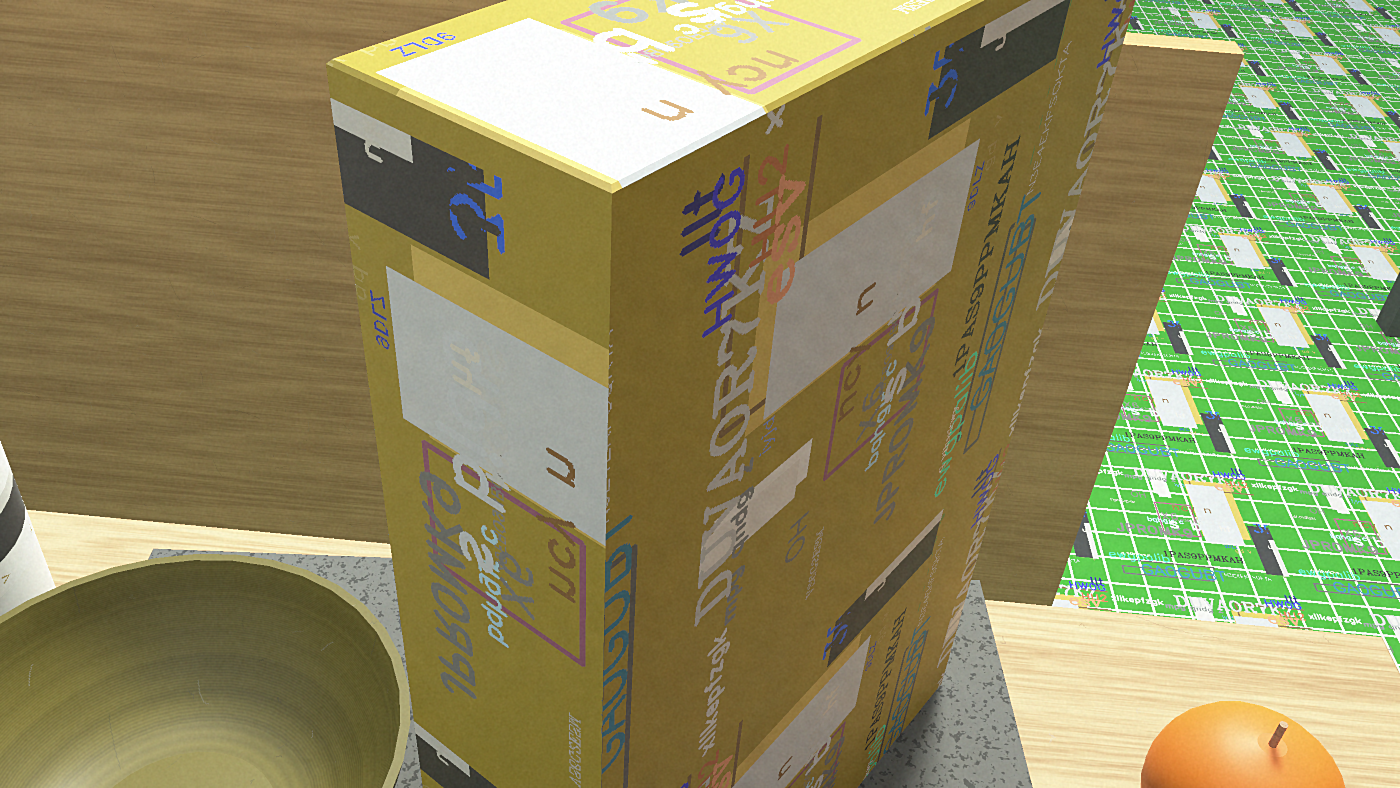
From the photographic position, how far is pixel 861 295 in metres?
0.241

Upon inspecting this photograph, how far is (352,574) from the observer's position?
486 mm

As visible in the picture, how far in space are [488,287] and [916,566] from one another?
0.209 m

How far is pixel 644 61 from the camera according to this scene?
0.634 ft

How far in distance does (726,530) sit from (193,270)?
732 millimetres

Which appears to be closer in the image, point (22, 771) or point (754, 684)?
point (754, 684)

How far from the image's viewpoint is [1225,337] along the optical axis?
7.081 ft

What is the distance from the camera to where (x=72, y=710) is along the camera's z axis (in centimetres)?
40.6

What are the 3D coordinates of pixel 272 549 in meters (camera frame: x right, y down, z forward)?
(-0.175, 0.064, 0.495)

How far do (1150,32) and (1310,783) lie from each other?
11.008 ft

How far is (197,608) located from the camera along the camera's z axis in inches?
16.62

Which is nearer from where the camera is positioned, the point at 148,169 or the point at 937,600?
the point at 937,600

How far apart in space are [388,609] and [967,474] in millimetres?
238

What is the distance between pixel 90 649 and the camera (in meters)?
0.411

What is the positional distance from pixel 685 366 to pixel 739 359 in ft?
0.056

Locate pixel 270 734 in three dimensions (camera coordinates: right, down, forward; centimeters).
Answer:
(-14.8, 11.7, 41.7)

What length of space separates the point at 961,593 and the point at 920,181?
21.9 centimetres

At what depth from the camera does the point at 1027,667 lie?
18.50 inches

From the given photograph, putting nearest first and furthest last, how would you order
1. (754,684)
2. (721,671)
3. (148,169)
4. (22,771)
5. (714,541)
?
(714,541)
(721,671)
(754,684)
(22,771)
(148,169)

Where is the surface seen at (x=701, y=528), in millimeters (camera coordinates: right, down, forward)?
(0, 25, 227)

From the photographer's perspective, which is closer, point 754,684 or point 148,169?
point 754,684

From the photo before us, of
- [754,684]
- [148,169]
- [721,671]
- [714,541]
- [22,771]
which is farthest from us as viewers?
[148,169]

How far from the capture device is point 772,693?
0.302m
